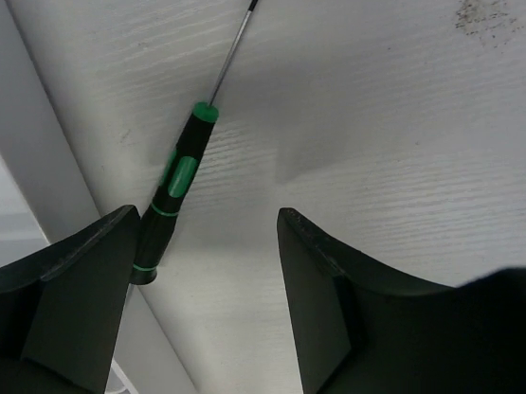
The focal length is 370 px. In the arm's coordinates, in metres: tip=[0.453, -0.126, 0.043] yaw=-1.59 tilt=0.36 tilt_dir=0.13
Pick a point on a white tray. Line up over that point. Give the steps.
White tray: pixel (20, 128)
Spot straight below the gripper: (211, 189)
Offset right in the picture ≈ -0.064 m
Offset up in the picture ≈ 0.039 m
Picture right, in the arm's axes = (cos(yaw), sin(yaw)) = (cos(-1.59), sin(-1.59)) = (-0.019, -1.000)
Picture up, in the arm's axes = (-sin(yaw), cos(yaw)) = (1.000, -0.019)
Move = offset right × picture right + offset up × picture up = -0.064 × (-0.019, -1.000) + 0.039 × (1.000, -0.019) = (0.040, 0.063) m
Goal = tip + move = (0.453, -0.126) + (0.040, 0.063) = (0.493, -0.063) m
Distance to move = √(0.040² + 0.063²) = 0.075 m
Already lined up (within 0.02 m)? 0.075 ≥ 0.02, so no
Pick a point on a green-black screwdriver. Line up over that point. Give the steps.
Green-black screwdriver: pixel (179, 176)
Spot straight below the gripper: (211, 189)
Offset right in the picture ≈ -0.012 m
Offset up in the picture ≈ 0.012 m
Picture right, in the arm's axes = (cos(yaw), sin(yaw)) = (cos(-1.59), sin(-1.59)) = (-0.019, -1.000)
Picture up, in the arm's axes = (-sin(yaw), cos(yaw)) = (1.000, -0.019)
Move = offset right × picture right + offset up × picture up = -0.012 × (-0.019, -1.000) + 0.012 × (1.000, -0.019) = (0.012, 0.012) m
Goal = tip + move = (0.453, -0.126) + (0.012, 0.012) = (0.465, -0.114) m
Distance to move = √(0.012² + 0.012²) = 0.017 m
Already lined up (within 0.02 m)? 0.017 < 0.02, so yes
